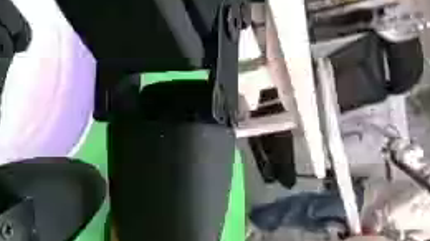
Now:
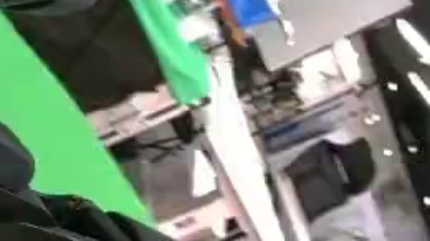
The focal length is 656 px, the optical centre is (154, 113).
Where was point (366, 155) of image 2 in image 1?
[417, 56]
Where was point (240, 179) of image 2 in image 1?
[290, 51]
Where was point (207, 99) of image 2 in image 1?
out of view
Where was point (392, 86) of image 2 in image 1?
out of view
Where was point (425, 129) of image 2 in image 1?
out of view
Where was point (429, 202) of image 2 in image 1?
out of view
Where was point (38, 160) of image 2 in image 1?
out of view
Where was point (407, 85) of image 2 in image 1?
out of view
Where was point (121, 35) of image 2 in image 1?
out of view
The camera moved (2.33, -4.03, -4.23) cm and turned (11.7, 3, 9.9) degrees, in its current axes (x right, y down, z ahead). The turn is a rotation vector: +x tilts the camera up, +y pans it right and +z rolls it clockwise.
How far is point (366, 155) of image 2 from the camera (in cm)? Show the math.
Same point in image 1: (417, 56)
Lens distortion: small
Corrected for the turn = (417, 56) rotated by (-11.7, -3, -9.9) degrees = (375, 149)
Shift in x = 375 - 366 = 9 px, too small to triangulate
Depth by eye ~ 347.5 cm
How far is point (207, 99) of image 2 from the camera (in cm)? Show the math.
Same point in image 1: out of view, so can't triangulate
Depth by eye ~ 127.3 cm
